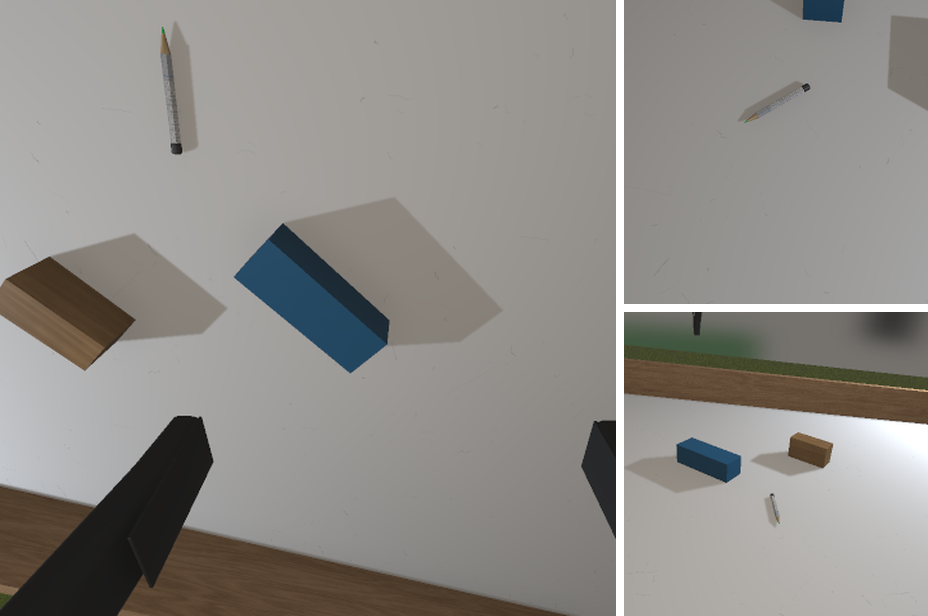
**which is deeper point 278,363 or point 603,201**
Point 278,363 is the more distant one.

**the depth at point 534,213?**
Roughly 345 mm.

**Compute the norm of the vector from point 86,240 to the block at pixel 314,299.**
Around 233 mm.

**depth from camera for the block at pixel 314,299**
It's 384 mm away.

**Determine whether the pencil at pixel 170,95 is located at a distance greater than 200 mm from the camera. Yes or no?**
Yes

